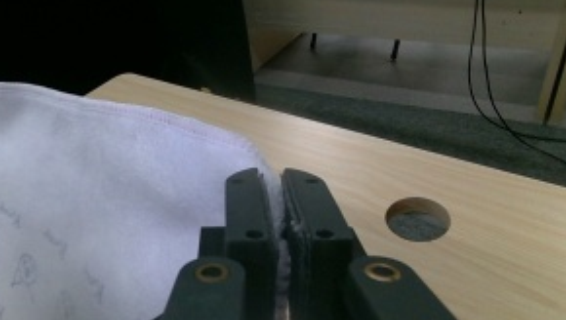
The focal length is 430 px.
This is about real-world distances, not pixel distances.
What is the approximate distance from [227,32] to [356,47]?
0.833 m

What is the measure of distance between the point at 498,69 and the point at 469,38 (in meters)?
0.399

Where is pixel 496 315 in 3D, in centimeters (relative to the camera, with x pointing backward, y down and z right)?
(-28.9, 10.2, 13.8)

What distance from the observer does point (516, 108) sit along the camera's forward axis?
1501 millimetres

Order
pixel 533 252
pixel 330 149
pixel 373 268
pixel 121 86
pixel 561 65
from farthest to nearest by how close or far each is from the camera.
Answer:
pixel 561 65
pixel 121 86
pixel 330 149
pixel 533 252
pixel 373 268

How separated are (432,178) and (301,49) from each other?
1.829 metres

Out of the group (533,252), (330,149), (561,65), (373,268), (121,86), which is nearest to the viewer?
(373,268)

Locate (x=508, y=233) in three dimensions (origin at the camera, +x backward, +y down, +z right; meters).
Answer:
(-0.338, 0.056, 0.168)

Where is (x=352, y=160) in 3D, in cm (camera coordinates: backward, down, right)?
(-43.2, 0.1, 6.7)

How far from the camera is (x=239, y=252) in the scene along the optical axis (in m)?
0.077

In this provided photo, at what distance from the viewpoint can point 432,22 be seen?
1.397 metres

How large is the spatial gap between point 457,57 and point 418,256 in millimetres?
1664

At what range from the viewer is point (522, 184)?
0.374 metres

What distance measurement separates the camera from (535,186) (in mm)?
370

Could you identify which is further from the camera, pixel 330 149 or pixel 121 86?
pixel 121 86

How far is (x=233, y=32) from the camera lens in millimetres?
1401

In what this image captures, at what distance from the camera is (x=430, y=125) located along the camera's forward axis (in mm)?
1507

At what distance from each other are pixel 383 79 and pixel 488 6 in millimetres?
535

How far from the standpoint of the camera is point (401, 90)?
5.573 ft

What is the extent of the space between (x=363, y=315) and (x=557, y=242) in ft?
1.053

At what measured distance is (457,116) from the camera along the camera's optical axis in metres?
1.523

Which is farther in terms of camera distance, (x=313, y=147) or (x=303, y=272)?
(x=313, y=147)

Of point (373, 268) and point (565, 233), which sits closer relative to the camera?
point (373, 268)
